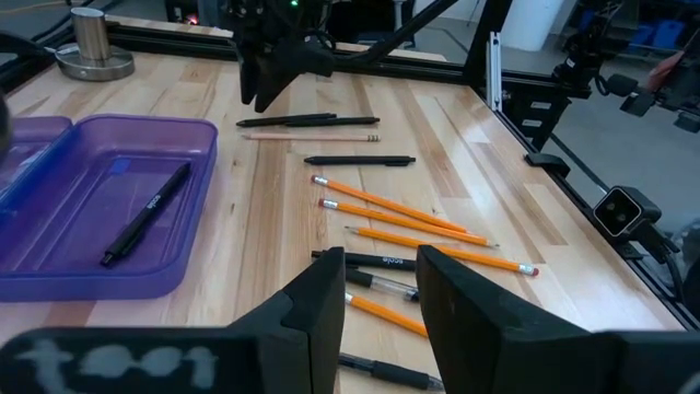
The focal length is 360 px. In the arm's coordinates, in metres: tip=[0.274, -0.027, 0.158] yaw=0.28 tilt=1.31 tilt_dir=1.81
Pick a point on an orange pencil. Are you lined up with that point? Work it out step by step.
Orange pencil: at (317, 180)
Spot straight below the gripper: below the image
Gap right in the image ≈ -0.031 m
Gap up in the image ≈ 0.261 m
Image right, in the arm's axes = (cos(yaw), sin(yaw)) = (cos(0.28), sin(0.28)) = (0.961, 0.276)
Image up, in the arm's axes = (-sin(yaw), cos(yaw)) = (-0.276, 0.961)
Move = gap right · image right + gap up · image up = -0.031 · (0.961, 0.276) + 0.261 · (-0.276, 0.961) = (-0.102, 0.242) m
Target = tip + move = (0.274, -0.027) + (-0.102, 0.242) = (0.172, 0.215) m
Length of the move = √((-0.102)² + 0.242²) = 0.263 m
Lined up (within 0.02 m)? 0.263 ≥ 0.02, so no
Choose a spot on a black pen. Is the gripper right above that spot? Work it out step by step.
Black pen: at (123, 245)
Spot straight below the gripper: below the image
Gap right in the image ≈ -0.175 m
Gap up in the image ≈ 0.128 m
Image right, in the arm's axes = (cos(yaw), sin(yaw)) = (cos(0.28), sin(0.28)) = (0.961, 0.276)
Image up, in the arm's axes = (-sin(yaw), cos(yaw)) = (-0.276, 0.961)
Move = gap right · image right + gap up · image up = -0.175 · (0.961, 0.276) + 0.128 · (-0.276, 0.961) = (-0.204, 0.075) m
Target = tip + move = (0.274, -0.027) + (-0.204, 0.075) = (0.070, 0.048) m
Length of the move = √((-0.204)² + 0.075²) = 0.217 m
Lined up (within 0.02 m)? 0.217 ≥ 0.02, so no
